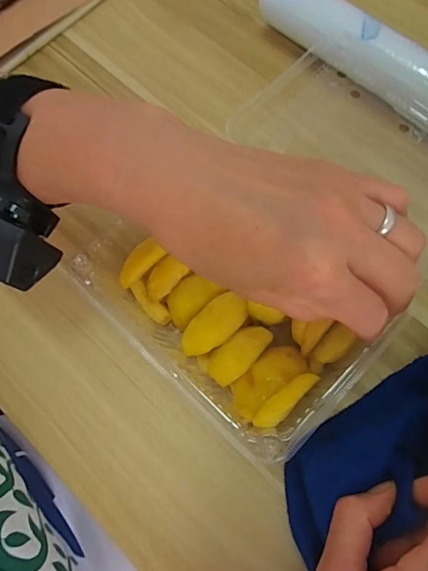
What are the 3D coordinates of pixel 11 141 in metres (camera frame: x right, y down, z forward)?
(-0.091, -0.065, 0.204)

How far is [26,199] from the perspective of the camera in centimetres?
22.7

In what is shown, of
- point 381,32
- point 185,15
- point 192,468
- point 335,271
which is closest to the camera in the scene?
point 335,271

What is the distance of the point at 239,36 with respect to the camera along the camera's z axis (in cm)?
37.0

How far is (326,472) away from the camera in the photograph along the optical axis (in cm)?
21.9

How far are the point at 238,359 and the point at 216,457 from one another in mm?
65

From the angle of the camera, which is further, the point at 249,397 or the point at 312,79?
the point at 312,79

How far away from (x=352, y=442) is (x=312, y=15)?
30.8 centimetres

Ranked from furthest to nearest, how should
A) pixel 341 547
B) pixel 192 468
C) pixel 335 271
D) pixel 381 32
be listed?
1. pixel 381 32
2. pixel 192 468
3. pixel 341 547
4. pixel 335 271

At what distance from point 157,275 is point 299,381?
0.382ft

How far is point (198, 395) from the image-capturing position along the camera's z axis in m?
0.28

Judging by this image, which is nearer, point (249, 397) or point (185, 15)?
point (249, 397)

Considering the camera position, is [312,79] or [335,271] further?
[312,79]

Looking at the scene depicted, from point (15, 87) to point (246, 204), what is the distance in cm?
13.1

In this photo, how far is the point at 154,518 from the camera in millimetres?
254

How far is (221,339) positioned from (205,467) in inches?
3.19

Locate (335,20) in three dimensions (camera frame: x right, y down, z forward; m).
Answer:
(0.092, -0.196, 0.308)

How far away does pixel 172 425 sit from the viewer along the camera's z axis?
27.0 cm

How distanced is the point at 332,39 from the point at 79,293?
263mm

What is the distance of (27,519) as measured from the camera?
0.753 ft

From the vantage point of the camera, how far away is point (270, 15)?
0.34 meters

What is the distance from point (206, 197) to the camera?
175 mm

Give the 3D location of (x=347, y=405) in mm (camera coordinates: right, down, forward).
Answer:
(86, 77, 253)
